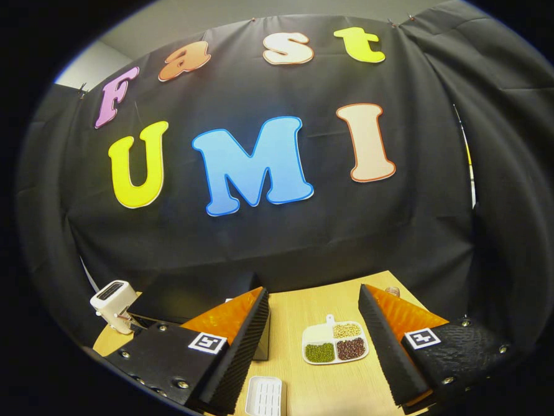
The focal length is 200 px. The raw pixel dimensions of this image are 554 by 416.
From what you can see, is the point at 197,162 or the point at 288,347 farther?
the point at 197,162

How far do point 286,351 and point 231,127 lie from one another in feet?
2.39

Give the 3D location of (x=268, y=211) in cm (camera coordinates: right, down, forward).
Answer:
(-2.5, 1.2, 61.0)

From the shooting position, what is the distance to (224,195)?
60.4 centimetres

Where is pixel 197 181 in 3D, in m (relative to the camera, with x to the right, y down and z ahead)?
(-0.257, -0.093, 0.595)

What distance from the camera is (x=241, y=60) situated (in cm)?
51.8

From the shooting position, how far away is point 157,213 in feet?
1.98

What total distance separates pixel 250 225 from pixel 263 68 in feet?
2.00

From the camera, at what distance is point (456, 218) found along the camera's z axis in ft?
1.71

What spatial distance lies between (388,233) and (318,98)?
0.58 m

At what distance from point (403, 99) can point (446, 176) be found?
0.36 meters

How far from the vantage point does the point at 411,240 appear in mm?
601

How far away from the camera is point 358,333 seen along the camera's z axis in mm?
364

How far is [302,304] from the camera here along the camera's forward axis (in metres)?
0.56

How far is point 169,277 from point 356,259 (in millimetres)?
706

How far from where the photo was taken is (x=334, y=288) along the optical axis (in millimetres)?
603

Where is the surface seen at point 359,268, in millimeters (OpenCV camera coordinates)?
(286, 245, 631)

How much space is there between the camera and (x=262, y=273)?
2.122 feet

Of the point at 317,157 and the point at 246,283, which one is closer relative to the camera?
the point at 246,283

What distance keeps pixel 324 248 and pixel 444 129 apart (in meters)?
0.68

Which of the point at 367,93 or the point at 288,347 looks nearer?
the point at 288,347
